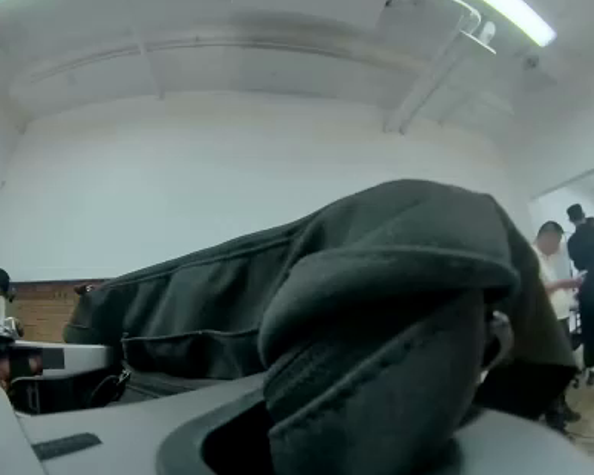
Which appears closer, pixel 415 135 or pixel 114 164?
pixel 114 164

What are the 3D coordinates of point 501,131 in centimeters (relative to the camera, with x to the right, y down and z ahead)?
(253.1, -143.1, 220.2)

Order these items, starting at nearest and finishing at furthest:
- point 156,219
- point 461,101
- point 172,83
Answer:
point 156,219, point 172,83, point 461,101

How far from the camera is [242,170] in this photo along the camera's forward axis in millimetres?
1709

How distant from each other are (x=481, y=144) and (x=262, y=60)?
2.632 metres

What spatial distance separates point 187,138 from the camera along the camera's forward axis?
1.712 meters

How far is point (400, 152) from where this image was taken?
200.0 cm

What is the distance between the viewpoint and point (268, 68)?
67.44 inches

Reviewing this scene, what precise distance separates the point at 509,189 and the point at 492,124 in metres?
0.821

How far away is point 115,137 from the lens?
5.329 ft

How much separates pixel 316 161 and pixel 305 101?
0.647 metres

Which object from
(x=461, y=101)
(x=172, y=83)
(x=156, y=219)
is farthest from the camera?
(x=461, y=101)

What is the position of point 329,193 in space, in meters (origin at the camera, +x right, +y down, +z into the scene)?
(0.251, -0.339, 1.768)

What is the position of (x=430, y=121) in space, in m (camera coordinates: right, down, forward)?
(1.441, -1.310, 2.206)

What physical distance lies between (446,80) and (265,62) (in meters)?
1.419

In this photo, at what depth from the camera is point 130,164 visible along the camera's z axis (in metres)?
1.588

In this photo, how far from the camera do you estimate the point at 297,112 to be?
1931 mm

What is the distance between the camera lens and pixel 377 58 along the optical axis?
5.359 ft

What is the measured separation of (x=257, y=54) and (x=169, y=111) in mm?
858

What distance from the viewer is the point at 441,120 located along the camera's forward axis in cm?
220.9

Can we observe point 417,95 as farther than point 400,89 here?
No

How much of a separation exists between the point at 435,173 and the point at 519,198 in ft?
4.626

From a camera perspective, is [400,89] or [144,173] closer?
[144,173]
